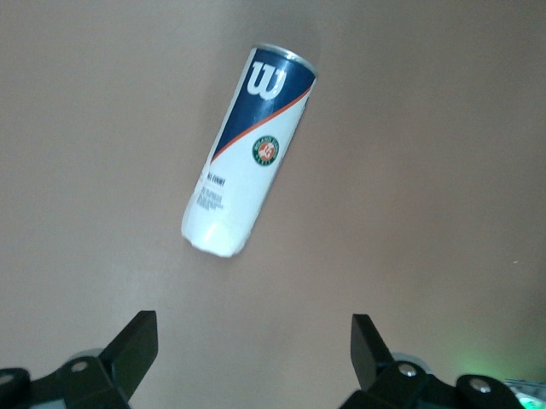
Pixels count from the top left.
- fingertips to the can @ 277,80 (centimeters): 23.9
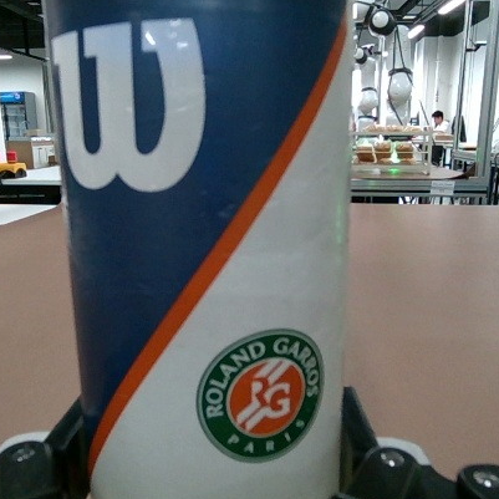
- fingertips to the can @ 202,60 (centimeters): 12.1
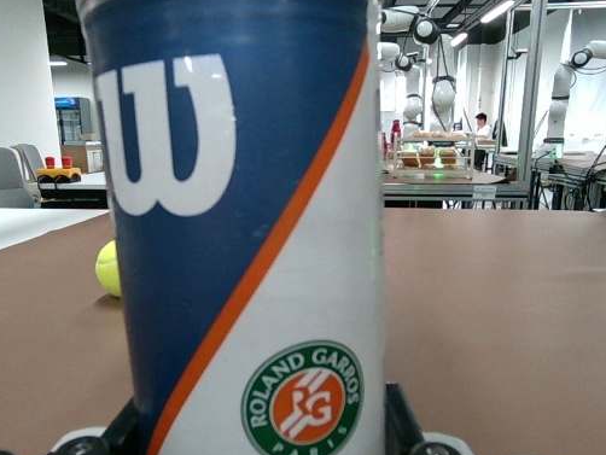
- fingertips to the can @ 232,54 (centimeters): 12.3
